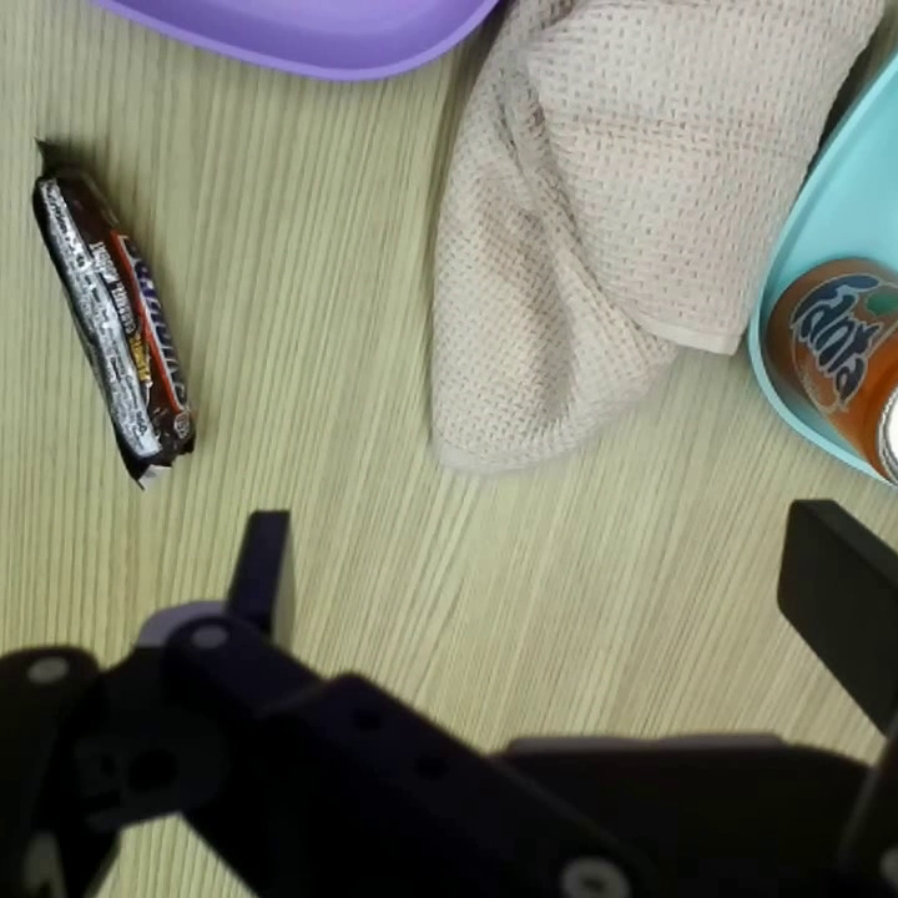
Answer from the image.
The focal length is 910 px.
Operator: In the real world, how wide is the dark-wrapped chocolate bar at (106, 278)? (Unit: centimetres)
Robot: 3.3 cm
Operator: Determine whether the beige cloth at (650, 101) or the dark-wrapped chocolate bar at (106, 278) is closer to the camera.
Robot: the beige cloth
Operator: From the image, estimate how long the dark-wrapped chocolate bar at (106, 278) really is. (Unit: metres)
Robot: 0.130 m
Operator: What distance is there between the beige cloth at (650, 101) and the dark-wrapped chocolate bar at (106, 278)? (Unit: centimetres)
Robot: 20.5 cm
